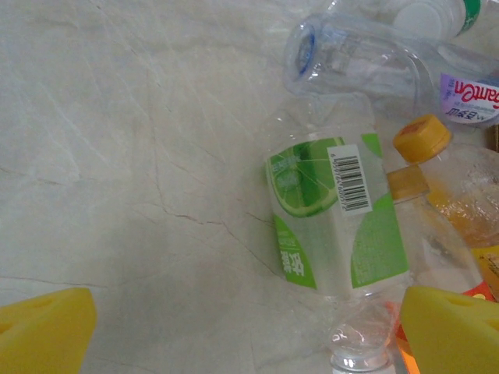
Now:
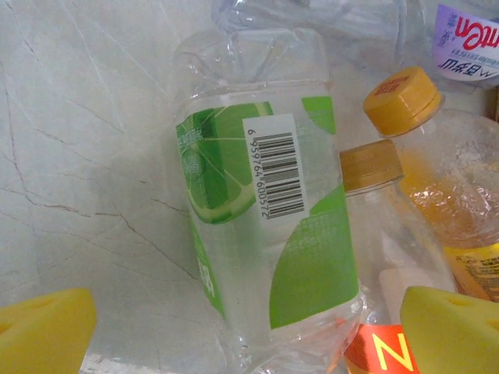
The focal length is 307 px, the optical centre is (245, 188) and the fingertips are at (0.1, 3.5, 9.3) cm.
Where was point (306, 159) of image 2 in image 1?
[366, 173]
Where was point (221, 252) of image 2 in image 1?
[314, 236]
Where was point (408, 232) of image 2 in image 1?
[438, 232]
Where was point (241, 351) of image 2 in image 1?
[331, 307]
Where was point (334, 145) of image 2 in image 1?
[382, 165]
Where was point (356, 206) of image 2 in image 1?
[400, 210]
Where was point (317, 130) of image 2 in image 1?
[371, 155]
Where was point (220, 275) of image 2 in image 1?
[312, 254]
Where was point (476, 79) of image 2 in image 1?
[475, 122]
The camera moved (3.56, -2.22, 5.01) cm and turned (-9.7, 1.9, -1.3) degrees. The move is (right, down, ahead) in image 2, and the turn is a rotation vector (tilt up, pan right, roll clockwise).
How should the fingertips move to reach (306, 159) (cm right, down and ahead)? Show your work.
Same point in image 1: (366, 173)
Lens distortion: small
With the camera's turn undone = (366, 173) rotated by (9.7, -1.9, 1.3) degrees = (358, 123)
Parallax in x = 358 - 306 = 52 px
Pixels from centre = 358 - 245 = 113 px
Depth = (focal length * move right - pixels from centre * move ahead) / parallax = (307 * 3.56 - 113 * 5.01) / 52 = (1092.92 - 566.13) / 52 = 526.79 / 52 = 10.1 cm
Right of the camera = (x - centre x) * depth / focal length = (306 - 245) * 10.1 / 307 = 2.0 cm
Down from the camera = (y - centre y) * depth / focal length = (159 - 188) * 10.1 / 307 = -1.0 cm
Offset = (right, down, depth) - fingertips = (2.0, -1.0, 10.1) - (0.1, 3.5, 9.3) = (1.9, -4.5, 0.8) cm
Between the fingers? no
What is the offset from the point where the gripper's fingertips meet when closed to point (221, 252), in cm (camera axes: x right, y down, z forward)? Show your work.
Same point in image 1: (314, 236)
Lens distortion: small
With the camera's turn undone = (314, 236) rotated by (9.7, -1.9, 1.3) degrees = (302, 185)
Parallax in x = 302 - 221 = 81 px
Pixels from centre = 302 - 245 = 57 px
Depth = (focal length * move right - pixels from centre * move ahead) / parallax = (307 * 3.56 - 57 * 5.01) / 81 = (1092.92 - 285.57) / 81 = 807.35 / 81 = 10.0 cm
Right of the camera = (x - centre x) * depth / focal length = (221 - 245) * 10.0 / 307 = -0.8 cm
Down from the camera = (y - centre y) * depth / focal length = (252 - 188) * 10.0 / 307 = 2.1 cm
Offset = (right, down, depth) - fingertips = (-0.8, 2.1, 10.0) - (0.1, 3.5, 9.3) = (-0.9, -1.4, 0.7) cm
Between the fingers? maybe
